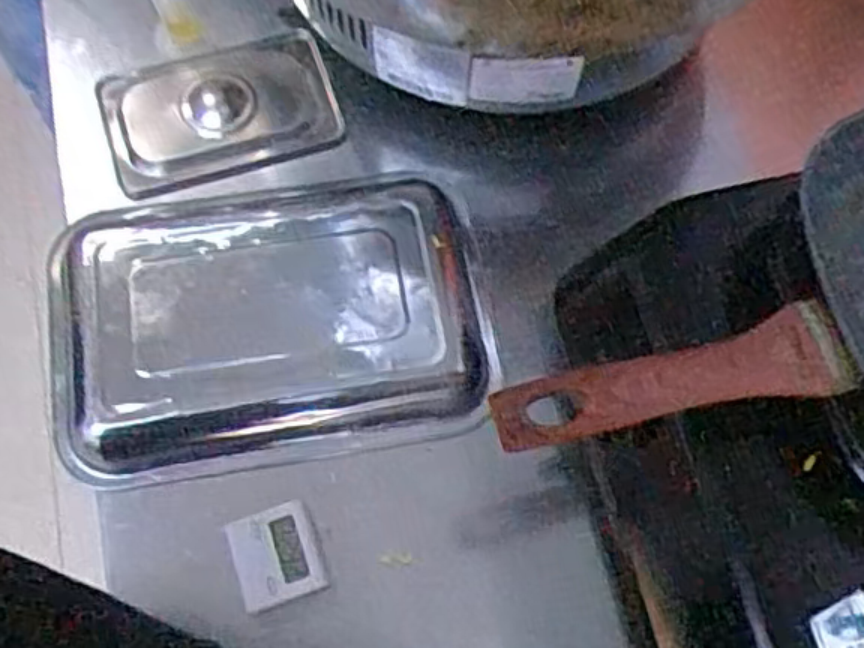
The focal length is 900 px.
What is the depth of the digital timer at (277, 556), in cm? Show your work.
Endpoints: (261, 511), (291, 601)
Real size ~ 6.0 cm
Size in the image = sqrt((291 - 261)**2 + (601 - 511)**2) = 95 px
Depth = focal length * real size / size in the image = 900 * 6.0 / 95 = 56.8 cm
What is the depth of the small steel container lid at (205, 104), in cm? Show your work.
Endpoints: (109, 143), (331, 83)
Real size ~ 17.4 cm
Size in the image = sqrt((331 - 109)**2 + (143 - 83)**2) = 230 px
Depth = focal length * real size / size in the image = 900 * 17.4 / 230 = 68.1 cm
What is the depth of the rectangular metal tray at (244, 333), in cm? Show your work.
Endpoints: (50, 361), (478, 301)
Real size ~ 28.8 cm
Size in the image = sqrt((478 - 50)**2 + (361 - 301)**2) = 432 px
Depth = focal length * real size / size in the image = 900 * 28.8 / 432 = 60.0 cm
